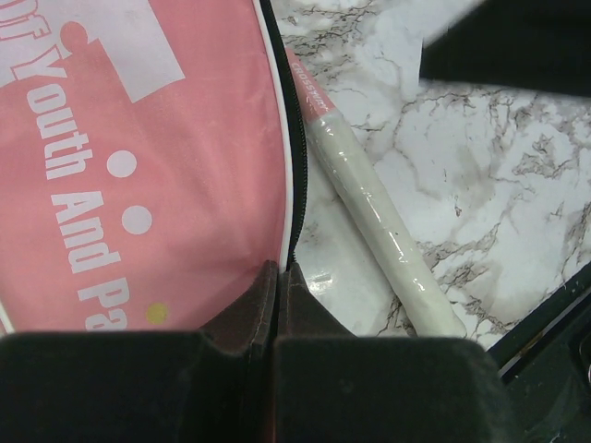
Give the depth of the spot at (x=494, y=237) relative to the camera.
29.5 centimetres.

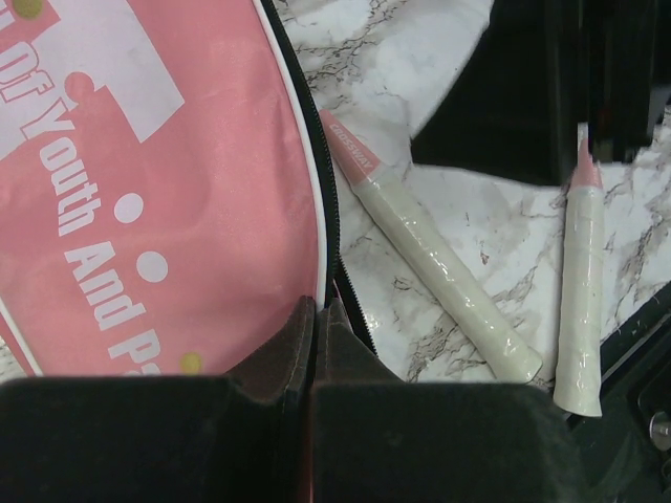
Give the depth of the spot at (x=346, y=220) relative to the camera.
24.6 centimetres.

